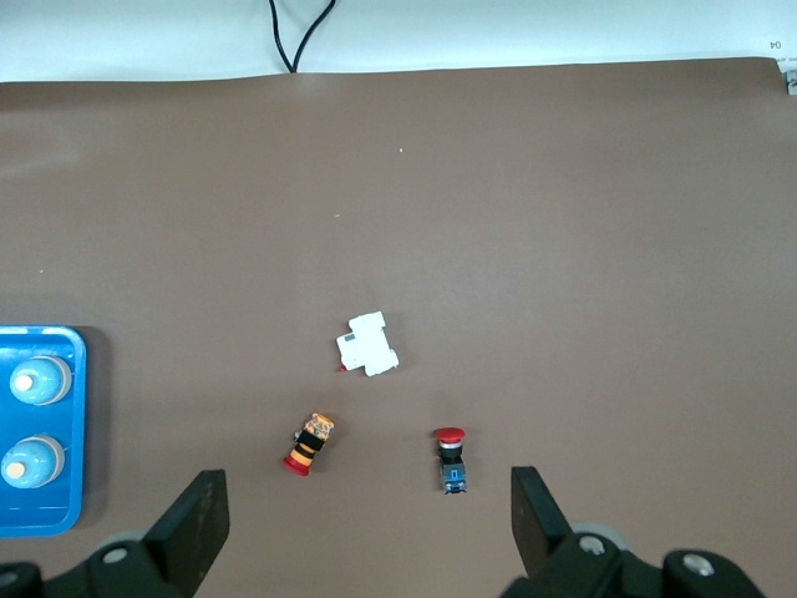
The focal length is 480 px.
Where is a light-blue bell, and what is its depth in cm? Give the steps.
Position in the image: (40, 379)
Opposite edges: (41, 356), (41, 405)
Apparent size = 405 - 356 = 49 px
Real size ≈ 6.1 cm
Distance = focal length × real size / apparent size = 480 × 6.1 / 49 = 59.8 cm
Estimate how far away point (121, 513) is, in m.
0.63
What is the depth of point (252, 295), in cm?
65.4
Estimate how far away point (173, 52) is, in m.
0.67
